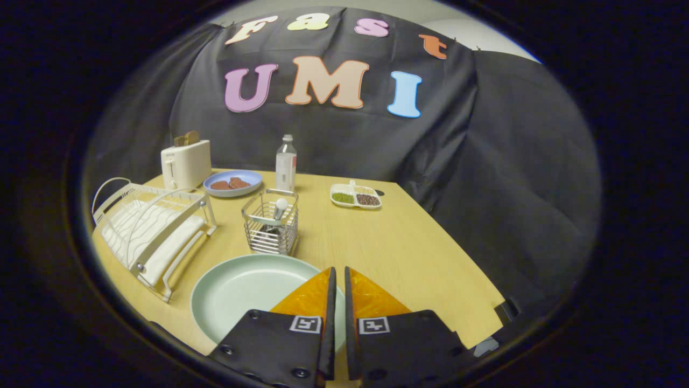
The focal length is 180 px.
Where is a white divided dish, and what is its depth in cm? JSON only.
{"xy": [347, 189], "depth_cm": 60.0}
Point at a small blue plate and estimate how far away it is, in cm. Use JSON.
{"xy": [250, 177], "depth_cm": 56.6}
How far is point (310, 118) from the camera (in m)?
0.705
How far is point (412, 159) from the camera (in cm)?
82.5
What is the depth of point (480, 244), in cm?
69.8
